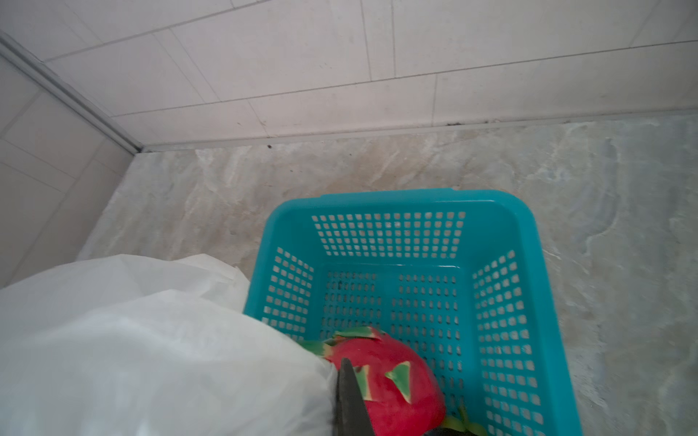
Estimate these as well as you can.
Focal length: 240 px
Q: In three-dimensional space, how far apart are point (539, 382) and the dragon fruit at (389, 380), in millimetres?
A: 106mm.
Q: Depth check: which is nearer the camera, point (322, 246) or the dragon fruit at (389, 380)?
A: The dragon fruit at (389, 380).
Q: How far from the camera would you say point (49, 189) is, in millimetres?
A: 533mm.
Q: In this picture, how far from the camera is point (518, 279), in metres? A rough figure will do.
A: 0.21m.
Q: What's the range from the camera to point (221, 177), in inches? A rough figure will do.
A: 20in.
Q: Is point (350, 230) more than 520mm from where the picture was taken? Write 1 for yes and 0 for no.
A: 0
